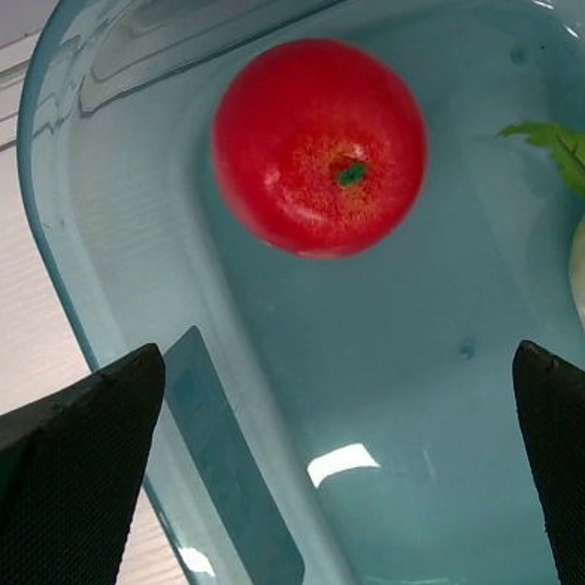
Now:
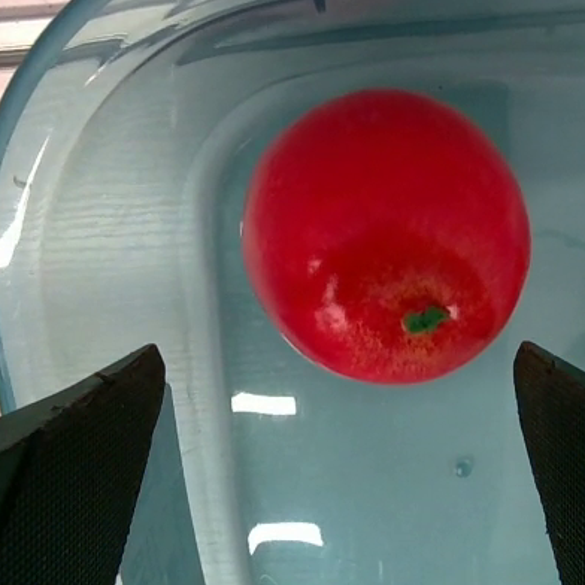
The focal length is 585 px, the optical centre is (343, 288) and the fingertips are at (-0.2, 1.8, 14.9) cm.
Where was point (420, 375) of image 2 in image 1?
[368, 225]
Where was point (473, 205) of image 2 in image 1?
[355, 82]
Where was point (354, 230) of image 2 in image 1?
[281, 130]
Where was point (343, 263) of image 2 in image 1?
[279, 152]
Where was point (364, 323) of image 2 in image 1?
[308, 188]
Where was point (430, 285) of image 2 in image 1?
[345, 146]
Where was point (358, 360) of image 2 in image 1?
[316, 221]
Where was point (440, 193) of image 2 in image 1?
[329, 81]
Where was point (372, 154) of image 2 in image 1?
[277, 76]
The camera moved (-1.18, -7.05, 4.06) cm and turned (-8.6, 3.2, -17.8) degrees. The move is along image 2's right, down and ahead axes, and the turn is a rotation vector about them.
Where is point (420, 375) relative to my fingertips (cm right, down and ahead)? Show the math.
Same point in image 1: (368, 225)
Lens distortion: small
With the camera's turn undone = (368, 225) rotated by (8.6, -3.2, 17.8) degrees = (368, 142)
Shift in y = 142 - 375 = -233 px
Pixels from centre = 142 - 288 = -146 px
Depth = (focal length · move down - pixels from centre · move ahead) / shift = (585 · (-7.05) - (-146) · 4.06) / (-233) = (-4124.25 - (-592.76)) / (-233) = -3531.49 / (-233) = 15.2 cm
Right of the camera = (x - centre x) · depth / focal length = (420 - 343) · 15.2 / 585 = 2.0 cm
Down from the camera = (y - centre y) · depth / focal length = (375 - 288) · 15.2 / 585 = 2.3 cm
From the fingertips = (right, down, depth) - fingertips = (2.0, 2.3, 15.2) - (-0.2, 1.8, 14.9) = (2.2, 0.5, 0.3) cm
Between the fingers? maybe
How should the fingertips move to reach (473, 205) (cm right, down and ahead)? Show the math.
Same point in image 1: (355, 82)
Lens distortion: small
With the camera's turn undone = (355, 82) rotated by (8.6, -3.2, 17.8) degrees = (403, -11)
Shift in y = -11 - 205 = -216 px
Pixels from centre = -11 - 288 = -299 px
Depth = (focal length · move down - pixels from centre · move ahead) / shift = (585 · (-7.05) - (-299) · 4.06) / (-216) = (-4124.25 - (-1213.94)) / (-216) = -2910.31 / (-216) = 13.5 cm
Right of the camera = (x - centre x) · depth / focal length = (473 - 343) · 13.5 / 585 = 3.0 cm
Down from the camera = (y - centre y) · depth / focal length = (205 - 288) · 13.5 / 585 = -1.9 cm
From the fingertips = (right, down, depth) - fingertips = (3.0, -1.9, 13.5) - (-0.2, 1.8, 14.9) = (3.2, -3.7, -1.4) cm
Between the fingers? no
